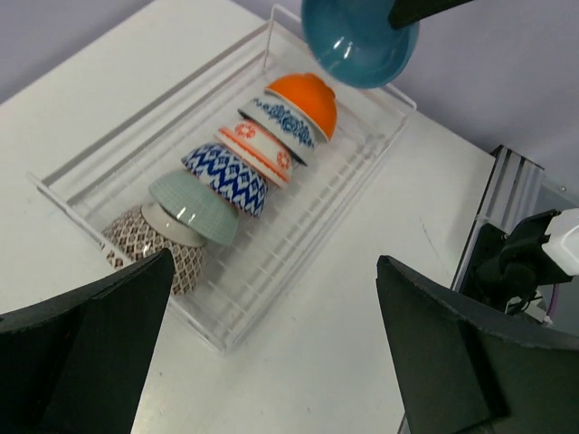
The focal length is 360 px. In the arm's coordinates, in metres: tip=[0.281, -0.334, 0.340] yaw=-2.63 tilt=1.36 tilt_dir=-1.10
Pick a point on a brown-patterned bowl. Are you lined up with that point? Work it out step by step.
Brown-patterned bowl: at (129, 232)
Spot straight below the gripper: (232, 352)
Offset right in the picture ≈ -0.113 m
Offset up in the picture ≈ 0.090 m
Picture right, in the arm's axes = (cos(yaw), sin(yaw)) = (cos(-2.63), sin(-2.63)) = (-0.872, -0.490)
Picture up, in the arm's axes = (-sin(yaw), cos(yaw)) = (0.490, -0.872)
Move = offset right × picture right + offset up × picture up = -0.113 × (-0.872, -0.490) + 0.090 × (0.490, -0.872) = (0.143, -0.023) m
Target = tip + move = (0.281, -0.334) + (0.143, -0.023) = (0.424, -0.357) m
Length of the move = √(0.143² + (-0.023)²) = 0.145 m
Lined up (within 0.02 m)? 0.145 ≥ 0.02, so no
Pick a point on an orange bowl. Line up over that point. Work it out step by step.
Orange bowl: at (304, 90)
Spot straight below the gripper: (232, 352)
Offset right in the picture ≈ 0.057 m
Offset up in the picture ≈ 0.302 m
Picture right, in the arm's axes = (cos(yaw), sin(yaw)) = (cos(-2.63), sin(-2.63)) = (-0.872, -0.490)
Picture up, in the arm's axes = (-sin(yaw), cos(yaw)) = (0.490, -0.872)
Move = offset right × picture right + offset up × picture up = 0.057 × (-0.872, -0.490) + 0.302 × (0.490, -0.872) = (0.098, -0.291) m
Target = tip + move = (0.281, -0.334) + (0.098, -0.291) = (0.379, -0.625) m
Length of the move = √(0.098² + (-0.291)²) = 0.307 m
Already lined up (within 0.02 m)? 0.307 ≥ 0.02, so no
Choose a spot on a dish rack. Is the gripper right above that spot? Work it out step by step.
Dish rack: at (107, 178)
Spot straight below the gripper: (232, 352)
Offset right in the picture ≈ -0.181 m
Offset up in the picture ≈ 0.199 m
Picture right, in the arm's axes = (cos(yaw), sin(yaw)) = (cos(-2.63), sin(-2.63)) = (-0.872, -0.490)
Picture up, in the arm's axes = (-sin(yaw), cos(yaw)) = (0.490, -0.872)
Move = offset right × picture right + offset up × picture up = -0.181 × (-0.872, -0.490) + 0.199 × (0.490, -0.872) = (0.255, -0.085) m
Target = tip + move = (0.281, -0.334) + (0.255, -0.085) = (0.536, -0.419) m
Length of the move = √(0.255² + (-0.085)²) = 0.269 m
Lined up (within 0.02 m)? 0.269 ≥ 0.02, so no
